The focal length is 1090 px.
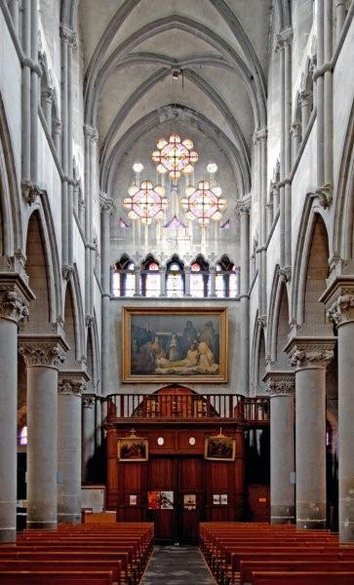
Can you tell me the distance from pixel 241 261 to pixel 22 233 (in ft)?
89.5

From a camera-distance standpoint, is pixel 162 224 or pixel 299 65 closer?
pixel 299 65

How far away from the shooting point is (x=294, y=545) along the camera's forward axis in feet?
63.0

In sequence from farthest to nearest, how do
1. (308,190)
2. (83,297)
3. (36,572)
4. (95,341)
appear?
(95,341)
(83,297)
(308,190)
(36,572)

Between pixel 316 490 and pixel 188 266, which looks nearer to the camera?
pixel 316 490

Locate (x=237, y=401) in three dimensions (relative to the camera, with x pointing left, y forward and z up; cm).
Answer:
(-239, 4322, -430)

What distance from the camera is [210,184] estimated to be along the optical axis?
164 ft

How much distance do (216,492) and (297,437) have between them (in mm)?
13299

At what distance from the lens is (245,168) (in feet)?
156

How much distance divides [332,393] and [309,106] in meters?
16.6

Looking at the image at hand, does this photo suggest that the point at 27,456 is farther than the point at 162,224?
No

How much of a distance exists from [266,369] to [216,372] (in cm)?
1152

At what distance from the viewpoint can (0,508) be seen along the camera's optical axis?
20.1 m

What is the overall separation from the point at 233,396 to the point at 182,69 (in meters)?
13.7

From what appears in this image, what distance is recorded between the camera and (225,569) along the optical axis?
1964cm

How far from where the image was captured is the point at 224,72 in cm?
4509

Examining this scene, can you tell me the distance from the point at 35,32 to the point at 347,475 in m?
11.7

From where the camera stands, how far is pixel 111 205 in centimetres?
4841

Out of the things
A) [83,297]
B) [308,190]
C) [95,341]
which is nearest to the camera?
[308,190]

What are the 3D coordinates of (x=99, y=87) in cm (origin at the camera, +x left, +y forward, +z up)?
(281, 3991, 749)

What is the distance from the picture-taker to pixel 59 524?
104 ft

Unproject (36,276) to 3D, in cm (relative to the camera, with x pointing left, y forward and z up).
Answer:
(355, 2767, 41)

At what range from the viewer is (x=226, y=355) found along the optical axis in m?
47.3
